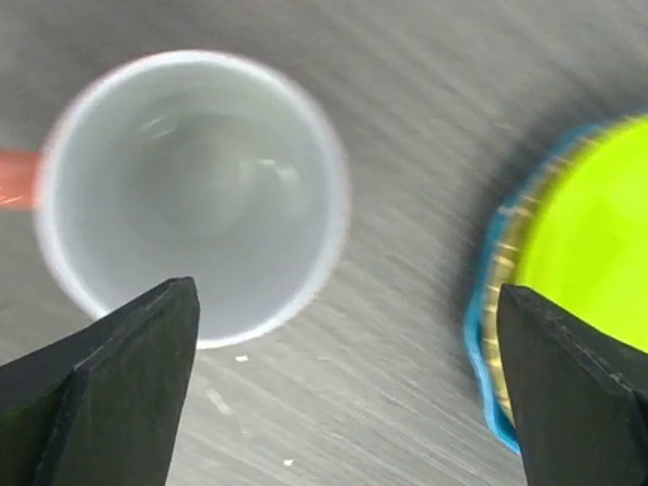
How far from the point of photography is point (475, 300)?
296 millimetres

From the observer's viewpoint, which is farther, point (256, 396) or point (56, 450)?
point (256, 396)

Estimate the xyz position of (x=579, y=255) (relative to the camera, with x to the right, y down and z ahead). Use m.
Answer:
(0.115, 0.005, 0.287)

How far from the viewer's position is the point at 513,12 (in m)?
0.294

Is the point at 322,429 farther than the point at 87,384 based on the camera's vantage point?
Yes

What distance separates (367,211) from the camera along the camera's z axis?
0.295 meters

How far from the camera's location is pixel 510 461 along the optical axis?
13.12 inches

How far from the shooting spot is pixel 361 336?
304mm

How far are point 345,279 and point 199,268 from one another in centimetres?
6.5

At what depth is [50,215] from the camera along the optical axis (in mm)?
168

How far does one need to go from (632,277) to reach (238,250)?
0.186m

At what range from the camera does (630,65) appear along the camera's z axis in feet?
1.020

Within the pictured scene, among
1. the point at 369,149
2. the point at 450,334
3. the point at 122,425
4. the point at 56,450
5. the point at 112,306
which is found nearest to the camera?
the point at 56,450

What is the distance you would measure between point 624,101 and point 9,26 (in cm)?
27.8

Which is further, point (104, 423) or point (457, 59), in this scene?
point (457, 59)

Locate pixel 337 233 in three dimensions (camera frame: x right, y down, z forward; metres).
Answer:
(0.004, -0.003, 0.185)

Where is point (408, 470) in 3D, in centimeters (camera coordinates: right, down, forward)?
(4.2, 11.1, 32.1)

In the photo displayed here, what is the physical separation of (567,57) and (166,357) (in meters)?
0.254

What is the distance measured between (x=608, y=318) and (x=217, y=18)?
22.4cm

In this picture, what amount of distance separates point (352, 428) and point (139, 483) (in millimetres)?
208

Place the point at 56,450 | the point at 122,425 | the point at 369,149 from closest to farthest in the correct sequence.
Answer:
the point at 56,450 → the point at 122,425 → the point at 369,149

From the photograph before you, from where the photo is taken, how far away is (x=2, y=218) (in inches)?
10.35

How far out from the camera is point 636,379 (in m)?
0.085
